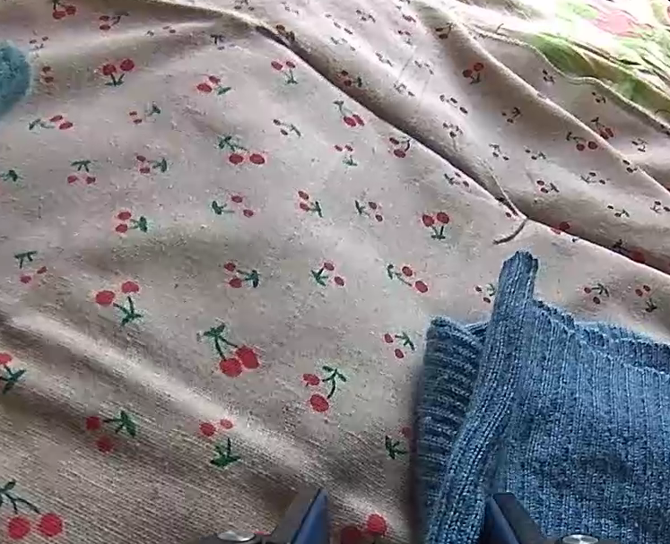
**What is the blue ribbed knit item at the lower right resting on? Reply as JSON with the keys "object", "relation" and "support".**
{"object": "blue ribbed knit item", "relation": "on", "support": "cherry-print fabric"}

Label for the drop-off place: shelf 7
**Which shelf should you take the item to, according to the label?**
Shelf 7

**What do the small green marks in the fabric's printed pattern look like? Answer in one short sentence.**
They look like stems and leaves.

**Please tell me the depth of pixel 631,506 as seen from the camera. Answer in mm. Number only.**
187

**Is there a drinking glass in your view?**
No, there isn't.

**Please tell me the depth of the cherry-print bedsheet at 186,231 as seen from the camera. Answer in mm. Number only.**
216

